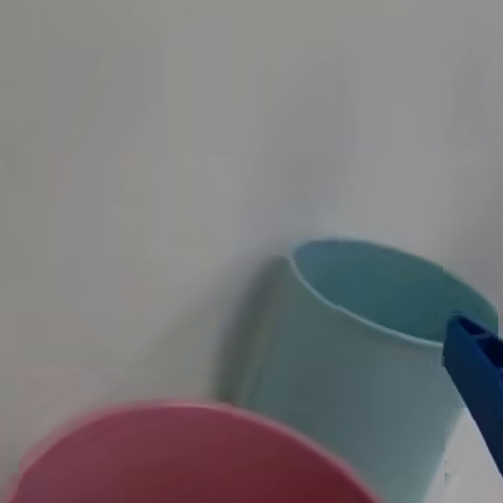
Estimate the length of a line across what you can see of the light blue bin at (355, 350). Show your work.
Real span ≈ 15.5 cm
Edge pixels: (262, 324), (459, 409)
Span in the image = √((459 - 262)² + (409 - 324)²) = 215 px
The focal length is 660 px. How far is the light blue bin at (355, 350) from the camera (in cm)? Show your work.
Distance = focal length · real span / span in the image = 660 · 15.5 / 215 = 47.6 cm
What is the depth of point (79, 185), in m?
0.364
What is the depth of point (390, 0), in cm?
52.9
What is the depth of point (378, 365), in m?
0.438
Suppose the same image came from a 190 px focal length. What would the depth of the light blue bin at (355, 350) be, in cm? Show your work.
Distance = focal length · real span / span in the image = 190 · 15.5 / 215 = 13.7 cm
